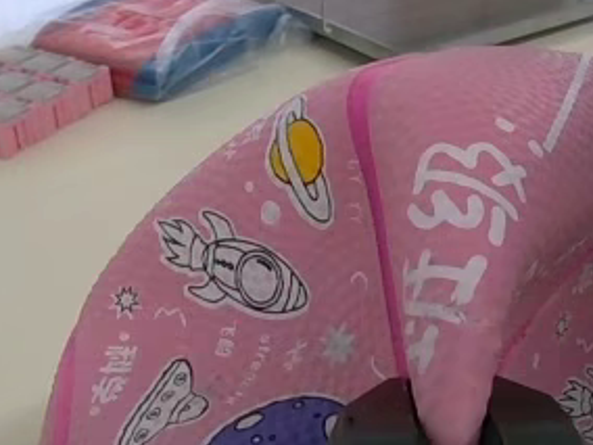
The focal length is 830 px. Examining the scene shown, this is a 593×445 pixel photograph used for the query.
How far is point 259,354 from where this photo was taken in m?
0.120

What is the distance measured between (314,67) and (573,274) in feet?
1.553

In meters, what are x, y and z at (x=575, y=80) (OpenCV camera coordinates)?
(0.039, -0.020, 0.114)

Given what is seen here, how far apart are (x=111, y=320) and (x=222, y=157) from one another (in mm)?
32

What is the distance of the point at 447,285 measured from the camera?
90mm

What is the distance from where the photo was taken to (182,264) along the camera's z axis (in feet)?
0.433

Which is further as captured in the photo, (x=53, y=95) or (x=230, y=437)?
(x=53, y=95)

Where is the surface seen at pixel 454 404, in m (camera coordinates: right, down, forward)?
(0.016, 0.018, 0.079)

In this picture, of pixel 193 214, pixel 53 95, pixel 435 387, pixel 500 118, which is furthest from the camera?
pixel 53 95

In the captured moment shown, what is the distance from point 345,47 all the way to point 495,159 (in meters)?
0.527

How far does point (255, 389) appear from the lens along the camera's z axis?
0.117m

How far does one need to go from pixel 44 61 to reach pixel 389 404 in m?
0.497

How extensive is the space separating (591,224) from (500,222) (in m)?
0.024

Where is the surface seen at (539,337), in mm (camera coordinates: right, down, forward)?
(38, 18, 125)

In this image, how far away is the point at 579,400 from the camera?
128mm

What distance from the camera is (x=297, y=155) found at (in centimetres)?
12.7

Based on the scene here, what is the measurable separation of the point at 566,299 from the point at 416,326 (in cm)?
4.8

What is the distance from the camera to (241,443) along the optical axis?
0.372 ft

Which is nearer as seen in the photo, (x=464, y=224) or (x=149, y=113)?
(x=464, y=224)

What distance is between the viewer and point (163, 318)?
0.129 metres

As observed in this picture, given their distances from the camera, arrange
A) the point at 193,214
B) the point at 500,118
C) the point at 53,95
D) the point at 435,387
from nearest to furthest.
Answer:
the point at 435,387
the point at 500,118
the point at 193,214
the point at 53,95

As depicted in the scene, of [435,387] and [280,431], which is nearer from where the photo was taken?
[435,387]

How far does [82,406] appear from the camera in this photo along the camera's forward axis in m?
0.129
